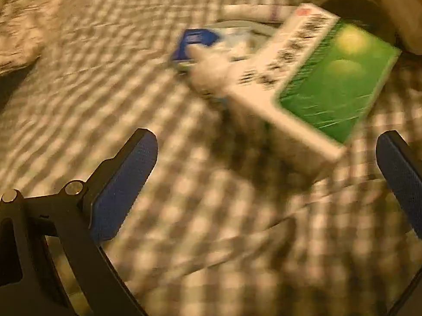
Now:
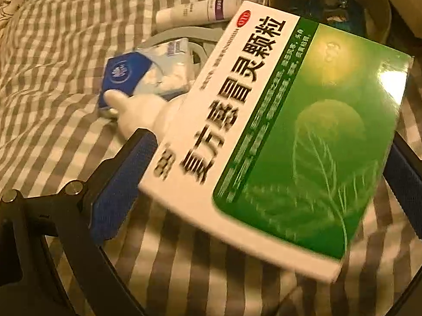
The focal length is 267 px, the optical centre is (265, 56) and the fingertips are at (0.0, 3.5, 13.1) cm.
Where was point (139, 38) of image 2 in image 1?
[205, 22]
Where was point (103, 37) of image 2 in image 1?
[173, 15]
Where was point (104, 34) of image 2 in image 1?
[174, 13]
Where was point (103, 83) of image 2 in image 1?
[179, 44]
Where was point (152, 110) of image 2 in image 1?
[223, 64]
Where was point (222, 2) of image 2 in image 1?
[277, 9]
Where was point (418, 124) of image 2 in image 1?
[403, 112]
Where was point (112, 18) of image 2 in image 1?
[182, 3]
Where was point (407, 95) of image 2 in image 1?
[398, 92]
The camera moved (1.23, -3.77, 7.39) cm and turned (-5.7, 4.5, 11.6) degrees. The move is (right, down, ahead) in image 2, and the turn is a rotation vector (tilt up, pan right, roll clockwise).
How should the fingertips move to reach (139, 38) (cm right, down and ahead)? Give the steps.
Same point in image 1: (205, 22)
Lens distortion: too large to triangulate
Estimated depth ≈ 23.6 cm
Right of the camera ≈ -12.2 cm
Down from the camera ≈ -1.8 cm
Offset = (right, down, depth) - fingertips = (-12.2, -1.8, 23.6) - (0.0, 3.5, 13.1) = (-12.2, -5.3, 10.5) cm
Between the fingers? no
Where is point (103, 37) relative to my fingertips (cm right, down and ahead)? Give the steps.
Same point in image 1: (173, 15)
Lens distortion: too large to triangulate
Estimated depth ≈ 23.9 cm
Right of the camera ≈ -16.9 cm
Down from the camera ≈ -2.0 cm
Offset = (right, down, depth) - fingertips = (-16.9, -2.0, 23.9) - (0.0, 3.5, 13.1) = (-16.9, -5.5, 10.8) cm
Between the fingers? no
